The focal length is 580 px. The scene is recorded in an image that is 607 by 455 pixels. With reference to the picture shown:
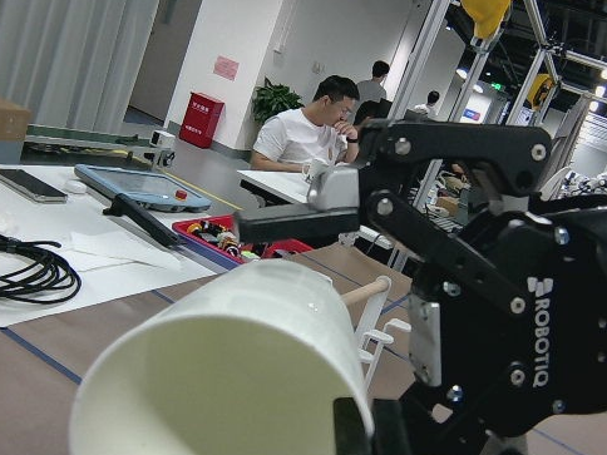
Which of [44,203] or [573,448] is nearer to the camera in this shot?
[573,448]

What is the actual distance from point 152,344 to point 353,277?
108.6 cm

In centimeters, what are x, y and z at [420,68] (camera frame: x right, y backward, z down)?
(27.1, -133.2, -36.8)

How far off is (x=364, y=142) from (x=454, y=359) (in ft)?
0.26

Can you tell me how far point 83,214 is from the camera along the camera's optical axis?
1251mm

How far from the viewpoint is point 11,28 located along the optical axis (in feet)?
12.04

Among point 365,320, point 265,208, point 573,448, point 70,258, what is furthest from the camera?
point 70,258

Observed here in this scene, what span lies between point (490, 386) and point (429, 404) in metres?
0.02

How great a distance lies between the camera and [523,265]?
0.20 meters

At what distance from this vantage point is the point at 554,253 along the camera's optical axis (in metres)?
0.20

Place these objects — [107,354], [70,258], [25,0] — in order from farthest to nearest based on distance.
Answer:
[25,0]
[70,258]
[107,354]

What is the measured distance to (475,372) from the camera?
197 mm

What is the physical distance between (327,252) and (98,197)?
21.71 inches

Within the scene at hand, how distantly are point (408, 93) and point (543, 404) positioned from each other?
1.21 m

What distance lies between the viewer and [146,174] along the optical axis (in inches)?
63.15

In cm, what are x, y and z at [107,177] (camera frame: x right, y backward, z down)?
(-48.3, -145.8, -12.4)

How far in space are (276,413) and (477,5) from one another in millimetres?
1809

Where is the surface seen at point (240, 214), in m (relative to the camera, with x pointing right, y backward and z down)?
(-0.019, -0.179, -0.004)

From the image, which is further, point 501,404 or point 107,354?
point 501,404

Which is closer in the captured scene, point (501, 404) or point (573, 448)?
point (501, 404)

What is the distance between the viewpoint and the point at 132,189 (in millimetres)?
1419

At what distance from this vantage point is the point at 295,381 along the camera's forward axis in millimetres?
207

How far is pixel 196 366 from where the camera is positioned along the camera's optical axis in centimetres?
20.4
